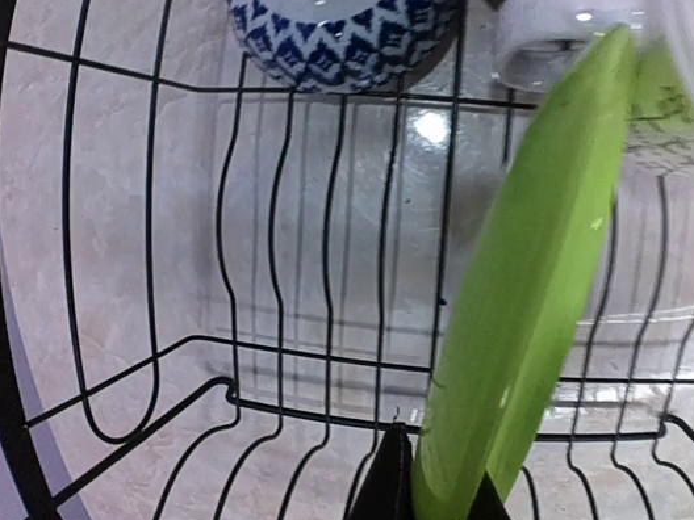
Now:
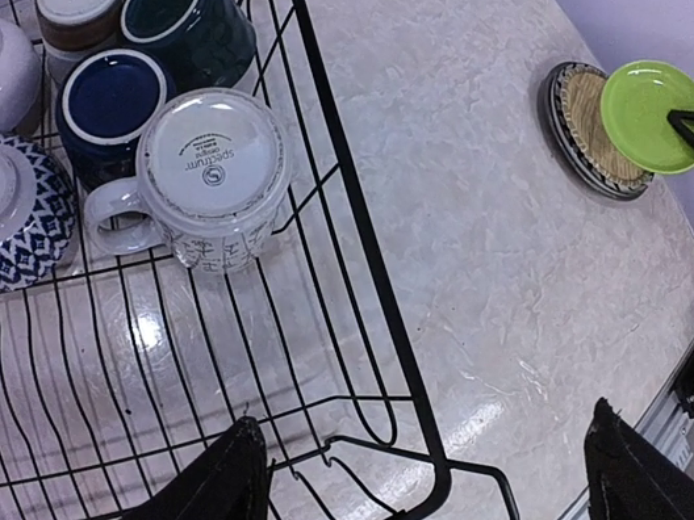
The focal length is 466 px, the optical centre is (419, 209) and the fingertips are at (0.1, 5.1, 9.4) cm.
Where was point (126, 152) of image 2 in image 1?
out of view
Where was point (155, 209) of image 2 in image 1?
[686, 68]
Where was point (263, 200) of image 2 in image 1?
out of view
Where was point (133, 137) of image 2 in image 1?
out of view
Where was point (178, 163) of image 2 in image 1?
out of view
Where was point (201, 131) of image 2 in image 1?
out of view
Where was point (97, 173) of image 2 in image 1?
out of view
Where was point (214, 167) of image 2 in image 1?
out of view
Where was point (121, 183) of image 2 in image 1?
out of view
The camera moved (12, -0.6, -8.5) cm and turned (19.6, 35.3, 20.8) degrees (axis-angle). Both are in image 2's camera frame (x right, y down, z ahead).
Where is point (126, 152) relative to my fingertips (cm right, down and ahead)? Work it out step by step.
In image 1: out of view, so can't triangulate
Depth ≈ 23.5 cm
Right of the camera ≈ -17.2 cm
Down from the camera ≈ -3.3 cm
From the fingertips = (right, down, depth) - fingertips = (-17.2, -3.3, 23.5) - (0.1, 5.1, 9.4) = (-17.3, -8.4, 14.1) cm
Would closing now pinch that exact spot? no
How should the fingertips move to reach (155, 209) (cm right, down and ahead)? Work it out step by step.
In image 1: (686, 68)
Lens distortion: too large to triangulate
Depth ≈ 20.7 cm
Right of the camera ≈ -13.1 cm
Down from the camera ≈ 0.0 cm
From the fingertips = (right, down, depth) - fingertips = (-13.1, 0.0, 20.7) - (0.1, 5.1, 9.4) = (-13.2, -5.1, 11.3) cm
Would closing now pinch that exact spot? no
